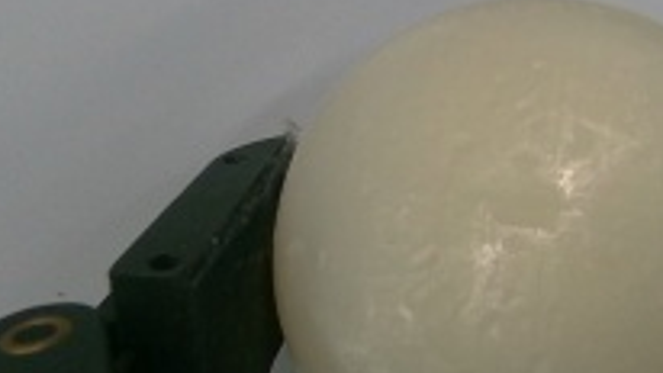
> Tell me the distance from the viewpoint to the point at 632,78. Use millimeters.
Approximately 69 millimetres
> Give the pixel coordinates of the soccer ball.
I can't spot any soccer ball.
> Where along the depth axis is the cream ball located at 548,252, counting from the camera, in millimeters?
Approximately 63 millimetres
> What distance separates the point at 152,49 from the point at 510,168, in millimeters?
Approximately 90 millimetres
